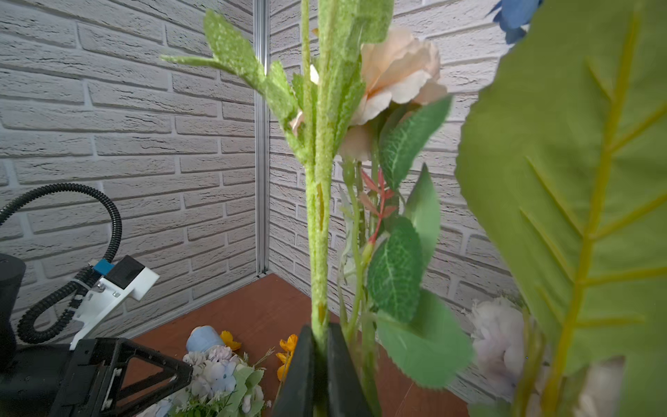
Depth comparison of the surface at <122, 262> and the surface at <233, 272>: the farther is the surface at <233, 272>.
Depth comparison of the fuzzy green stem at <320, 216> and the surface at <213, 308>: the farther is the surface at <213, 308>.
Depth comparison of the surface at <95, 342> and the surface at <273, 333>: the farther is the surface at <273, 333>.
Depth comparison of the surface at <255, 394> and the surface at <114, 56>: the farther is the surface at <114, 56>.
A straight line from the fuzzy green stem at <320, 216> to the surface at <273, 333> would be 0.589 meters long.
